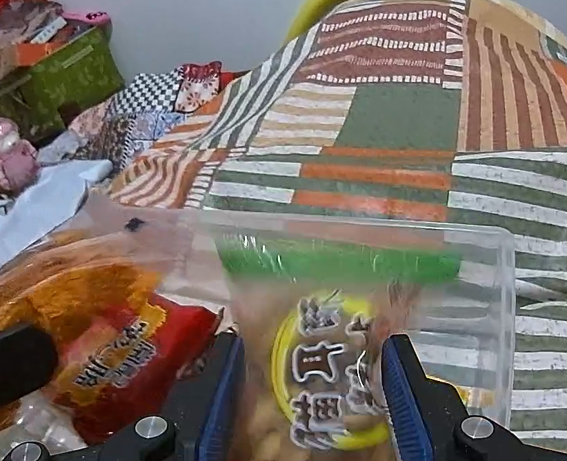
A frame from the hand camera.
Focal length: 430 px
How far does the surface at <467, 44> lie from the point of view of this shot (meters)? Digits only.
0.425
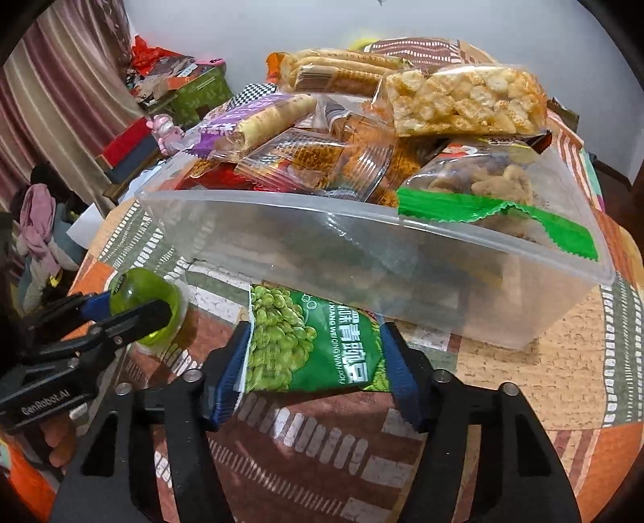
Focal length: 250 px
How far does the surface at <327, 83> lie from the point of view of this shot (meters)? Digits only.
0.111
